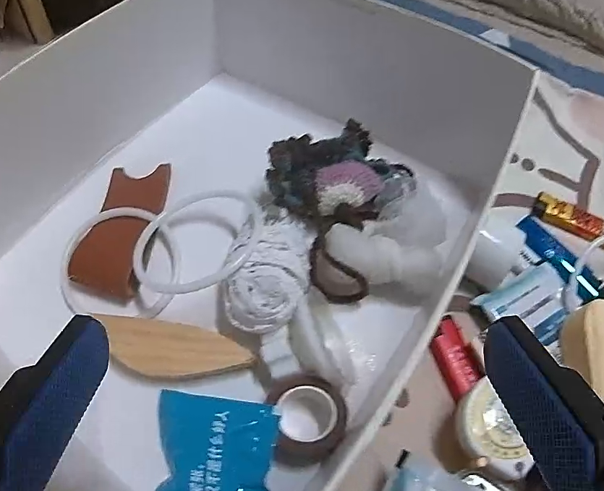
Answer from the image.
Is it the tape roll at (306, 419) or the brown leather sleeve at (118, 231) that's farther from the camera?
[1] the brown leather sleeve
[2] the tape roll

[1]

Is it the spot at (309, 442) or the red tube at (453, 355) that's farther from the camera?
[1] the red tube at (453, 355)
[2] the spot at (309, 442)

[1]

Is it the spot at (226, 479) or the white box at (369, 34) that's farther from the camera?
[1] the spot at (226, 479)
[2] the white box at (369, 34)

[2]

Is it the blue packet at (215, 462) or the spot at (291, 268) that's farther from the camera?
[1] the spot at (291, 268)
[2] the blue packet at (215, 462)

[1]

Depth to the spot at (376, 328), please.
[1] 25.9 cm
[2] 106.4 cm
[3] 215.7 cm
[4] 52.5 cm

[1]

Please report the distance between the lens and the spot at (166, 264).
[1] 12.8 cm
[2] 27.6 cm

[2]

